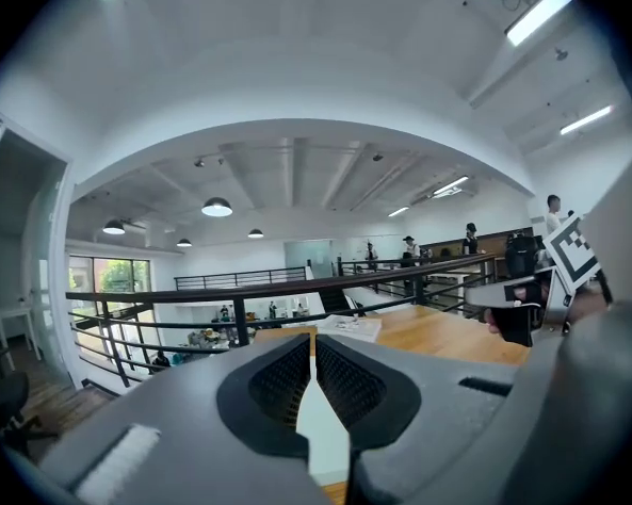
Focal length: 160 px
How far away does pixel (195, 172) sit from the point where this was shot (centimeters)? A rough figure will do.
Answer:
Around 309 cm.
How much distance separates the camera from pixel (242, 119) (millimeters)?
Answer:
917 mm.
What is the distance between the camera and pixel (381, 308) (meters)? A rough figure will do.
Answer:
I'd estimate 1.03 m.
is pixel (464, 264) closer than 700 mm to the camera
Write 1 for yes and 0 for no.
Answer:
0
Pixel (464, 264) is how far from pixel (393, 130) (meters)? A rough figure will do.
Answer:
Roughly 1.33 m in a straight line.
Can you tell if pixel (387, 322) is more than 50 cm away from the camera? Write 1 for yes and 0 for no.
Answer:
1
